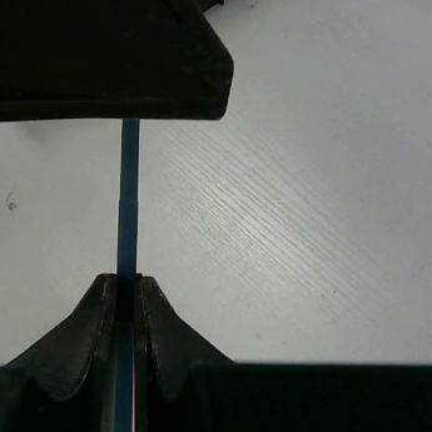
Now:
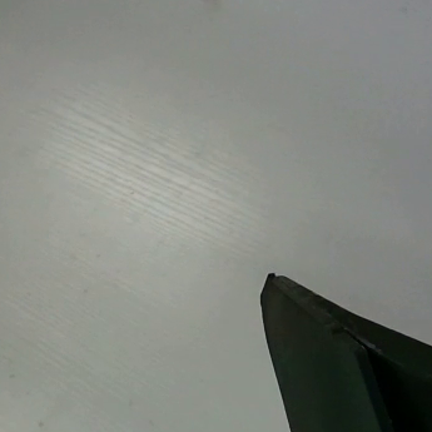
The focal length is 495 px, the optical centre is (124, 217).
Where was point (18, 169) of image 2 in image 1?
[221, 228]
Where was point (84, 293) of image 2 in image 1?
hidden
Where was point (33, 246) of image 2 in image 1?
[219, 310]
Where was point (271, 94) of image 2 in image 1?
out of view
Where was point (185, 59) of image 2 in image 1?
[423, 171]
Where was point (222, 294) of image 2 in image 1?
hidden
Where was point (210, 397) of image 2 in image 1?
out of view
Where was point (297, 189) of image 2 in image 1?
out of view
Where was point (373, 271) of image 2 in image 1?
out of view
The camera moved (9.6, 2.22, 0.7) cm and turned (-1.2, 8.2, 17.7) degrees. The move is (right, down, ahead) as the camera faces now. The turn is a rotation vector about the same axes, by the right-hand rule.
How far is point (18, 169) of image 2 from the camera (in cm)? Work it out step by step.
Match in image 1: (221, 228)
Lens distortion: small
Without the rotation = (221, 228) rotated by (1.2, -8.2, -17.7) degrees = (147, 199)
Parallax in x = 147 − 18 = 129 px
Pixels from centre = 147 − 124 = 23 px
Depth = (focal length × move right − pixels from centre × move ahead) ÷ parallax = (495 × 9.6 − 23 × 0.7) ÷ 129 = (4752 − 16.1) ÷ 129 = 4735.9 ÷ 129 = 36.7 cm
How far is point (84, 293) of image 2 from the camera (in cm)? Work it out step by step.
Match in image 1: hidden, so can't triangulate
Depth ≈ 32.9 cm
